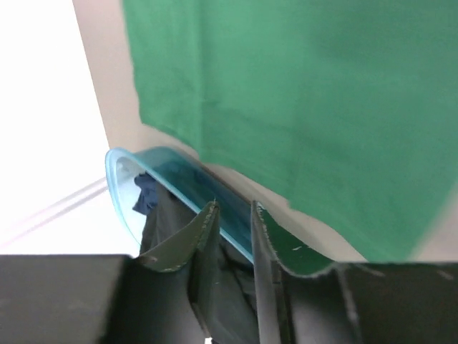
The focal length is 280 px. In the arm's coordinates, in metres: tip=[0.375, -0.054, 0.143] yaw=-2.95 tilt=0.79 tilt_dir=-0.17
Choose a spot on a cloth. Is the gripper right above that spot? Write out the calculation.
Cloth: at (326, 99)
Where the gripper would land: (339, 132)
Offset right in the picture ≈ -0.015 m
Offset up in the picture ≈ 0.023 m
Picture right, in the arm's axes = (cos(yaw), sin(yaw)) = (cos(-2.95), sin(-2.95)) = (-0.982, -0.190)
Picture up, in the arm's axes = (-sin(yaw), cos(yaw)) = (0.190, -0.982)
Move = offset right * picture right + offset up * picture up = -0.015 * (-0.982, -0.190) + 0.023 * (0.190, -0.982) = (0.019, -0.020) m
Goal = tip + move = (0.375, -0.054) + (0.019, -0.020) = (0.394, -0.074) m
Length of the move = sqrt(0.019^2 + (-0.020)^2) = 0.028 m
Lined up (within 0.02 m)? 0.028 >= 0.02, so no
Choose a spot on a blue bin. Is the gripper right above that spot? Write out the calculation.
Blue bin: at (175, 170)
Where the gripper would land: (339, 132)
Offset right in the picture ≈ -0.179 m
Offset up in the picture ≈ -0.099 m
Picture right, in the arm's axes = (cos(yaw), sin(yaw)) = (cos(-2.95), sin(-2.95)) = (-0.982, -0.190)
Picture up, in the arm's axes = (-sin(yaw), cos(yaw)) = (0.190, -0.982)
Move = offset right * picture right + offset up * picture up = -0.179 * (-0.982, -0.190) + (-0.099) * (0.190, -0.982) = (0.157, 0.131) m
Goal = tip + move = (0.375, -0.054) + (0.157, 0.131) = (0.532, 0.077) m
Length of the move = sqrt(0.157^2 + 0.131^2) = 0.204 m
Lined up (within 0.02 m)? 0.204 >= 0.02, so no
